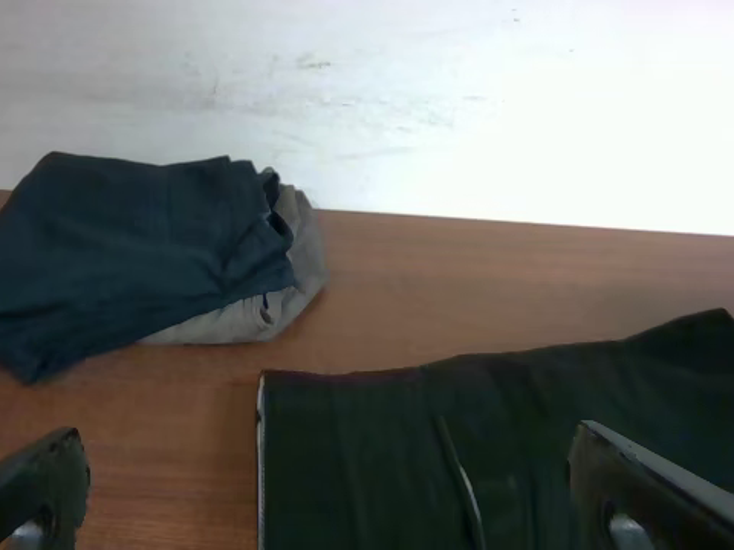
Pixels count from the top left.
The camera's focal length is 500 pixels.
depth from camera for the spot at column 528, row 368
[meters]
0.376

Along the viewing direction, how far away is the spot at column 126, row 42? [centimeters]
51.2

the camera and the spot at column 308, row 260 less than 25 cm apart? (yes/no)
No.

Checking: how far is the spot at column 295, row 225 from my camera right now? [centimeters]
50.6

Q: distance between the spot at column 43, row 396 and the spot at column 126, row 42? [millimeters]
389

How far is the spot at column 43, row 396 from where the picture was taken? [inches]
12.3

